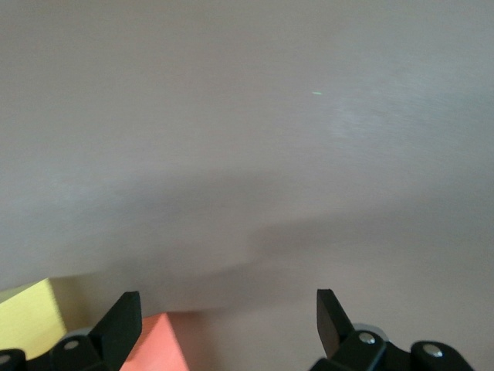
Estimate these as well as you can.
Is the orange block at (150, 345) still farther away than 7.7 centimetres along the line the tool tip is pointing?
nope
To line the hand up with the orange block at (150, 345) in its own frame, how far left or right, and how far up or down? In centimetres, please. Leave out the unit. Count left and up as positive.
5.9, -6.0
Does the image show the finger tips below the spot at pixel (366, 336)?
nope
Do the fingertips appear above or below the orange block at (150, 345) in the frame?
above
